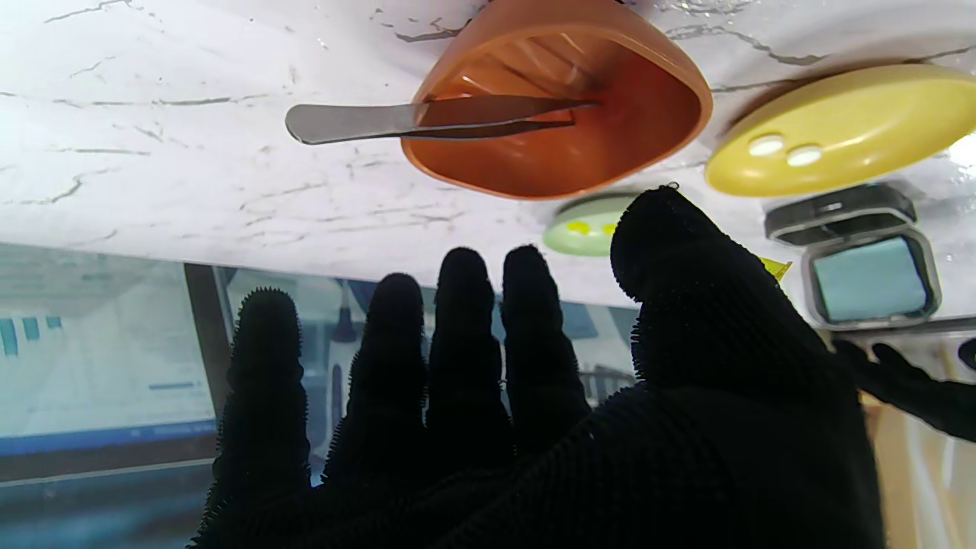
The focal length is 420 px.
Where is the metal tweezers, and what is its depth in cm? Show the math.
Location: (479, 117)
Edge pixels: (441, 100), (443, 138)
Span in the image = √((443 − 441)² + (138 − 100)²) = 38 px
True span ≈ 1.1 cm
Distance from the camera = focal length × true span / span in the image = 420 × 1.1 / 38 = 12.2 cm
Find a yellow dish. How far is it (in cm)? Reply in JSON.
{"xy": [872, 119], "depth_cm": 18.8}
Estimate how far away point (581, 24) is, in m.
0.10
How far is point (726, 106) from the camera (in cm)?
18.8
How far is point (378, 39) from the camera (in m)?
0.15
